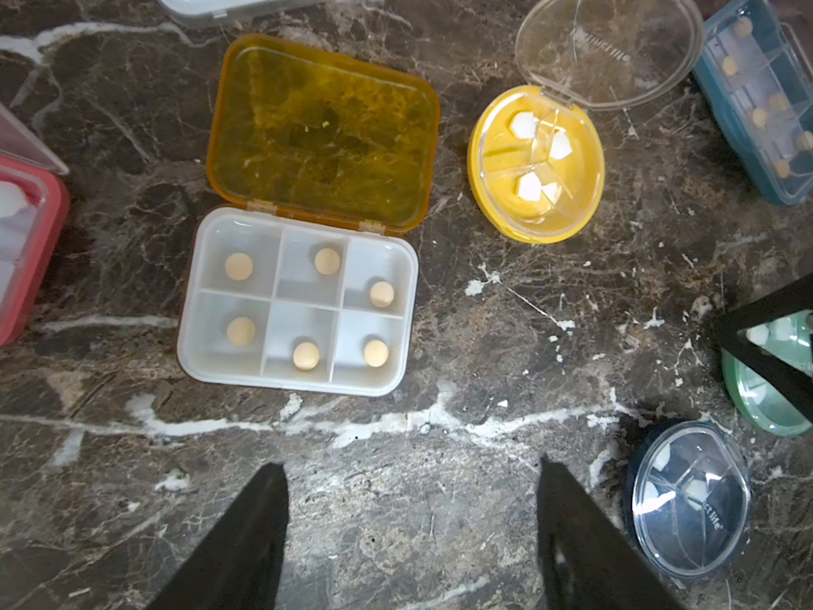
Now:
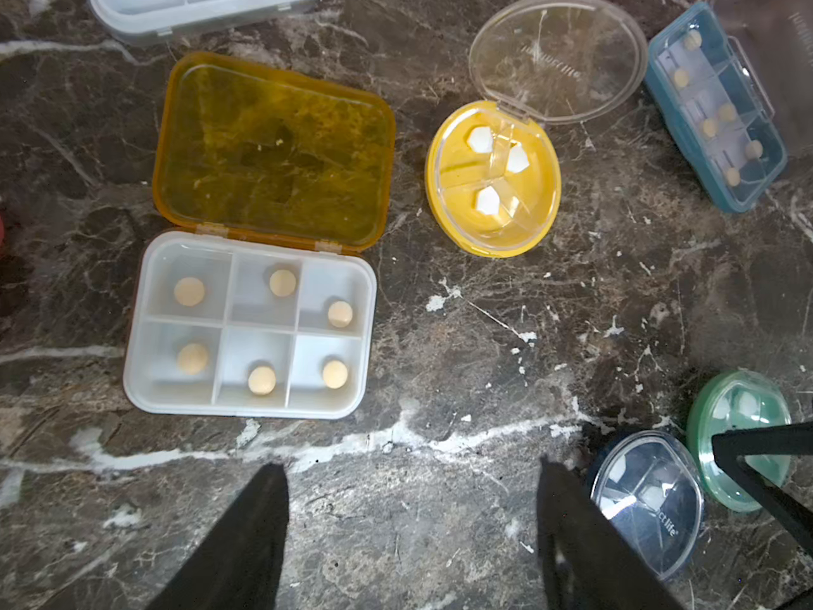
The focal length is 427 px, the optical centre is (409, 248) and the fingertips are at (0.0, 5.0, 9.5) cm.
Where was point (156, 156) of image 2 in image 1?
[209, 135]
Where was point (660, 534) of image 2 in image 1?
[704, 526]
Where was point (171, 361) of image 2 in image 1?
[221, 333]
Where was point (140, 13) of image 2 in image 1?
out of view
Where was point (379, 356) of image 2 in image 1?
[418, 338]
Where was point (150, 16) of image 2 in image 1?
out of view
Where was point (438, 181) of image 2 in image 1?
[480, 165]
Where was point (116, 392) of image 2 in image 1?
[169, 361]
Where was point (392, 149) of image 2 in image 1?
[435, 133]
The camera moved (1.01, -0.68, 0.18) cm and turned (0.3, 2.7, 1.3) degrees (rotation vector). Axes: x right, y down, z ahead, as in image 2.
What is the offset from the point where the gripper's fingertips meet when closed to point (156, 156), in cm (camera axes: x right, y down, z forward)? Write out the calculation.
Match in image 1: (209, 135)
Lens distortion: small
Corrected for the turn = (209, 135) rotated by (-0.3, -2.7, -1.3) degrees = (182, 140)
Parallax in x = 182 - 156 = 26 px
Pixels from centre = 182 - 409 = -227 px
Depth = (focal length × move right - pixels from centre × move ahead) / parallax = (427 × 1.01 - (-227) × 0.18) / 26 = (431.27 - (-40.86)) / 26 = 472.13 / 26 = 18.2 cm
Right of the camera ≈ -10.8 cm
Down from the camera ≈ -3.7 cm
Offset = (right, down, depth) - fingertips = (-10.8, -3.7, 18.2) - (0.0, 5.0, 9.5) = (-10.8, -8.7, 8.7) cm
Would the fingertips close on that exact spot? no
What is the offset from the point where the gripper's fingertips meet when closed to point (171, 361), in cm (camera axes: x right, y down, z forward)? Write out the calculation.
Match in image 1: (221, 333)
Lens distortion: small
Corrected for the turn = (221, 333) rotated by (-0.3, -2.7, -1.3) degrees = (198, 342)
Parallax in x = 198 - 171 = 27 px
Pixels from centre = 198 - 409 = -211 px
Depth = (focal length × move right - pixels from centre × move ahead) / parallax = (427 × 1.01 - (-211) × 0.18) / 27 = (431.27 - (-37.98)) / 27 = 469.25 / 27 = 17.4 cm
Right of the camera ≈ -9.7 cm
Down from the camera ≈ 4.3 cm
Offset = (right, down, depth) - fingertips = (-9.7, 4.3, 17.4) - (0.0, 5.0, 9.5) = (-9.7, -0.7, 7.9) cm
Would the fingertips close on that exact spot? no
